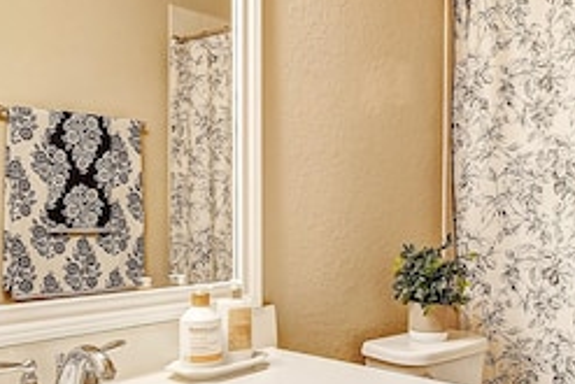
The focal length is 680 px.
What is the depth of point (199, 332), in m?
1.18
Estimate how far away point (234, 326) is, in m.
1.25
